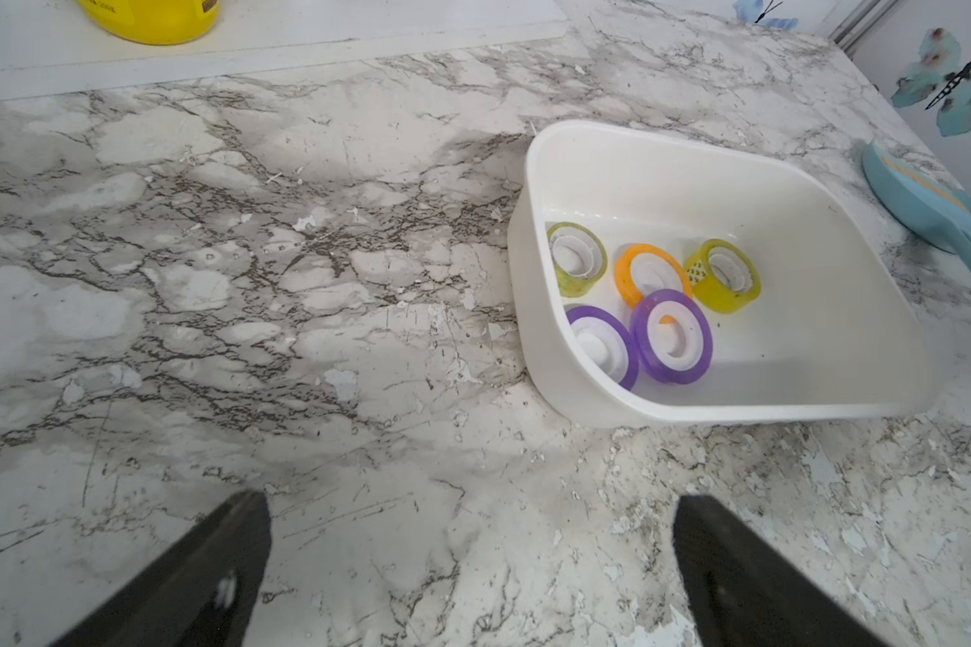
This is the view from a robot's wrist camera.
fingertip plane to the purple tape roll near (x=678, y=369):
14.2 cm
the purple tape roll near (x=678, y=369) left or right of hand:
right
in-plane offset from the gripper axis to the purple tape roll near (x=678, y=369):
right 12.3 cm, then down 7.8 cm
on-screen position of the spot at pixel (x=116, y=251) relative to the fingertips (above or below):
above
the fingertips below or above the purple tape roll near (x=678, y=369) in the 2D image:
below
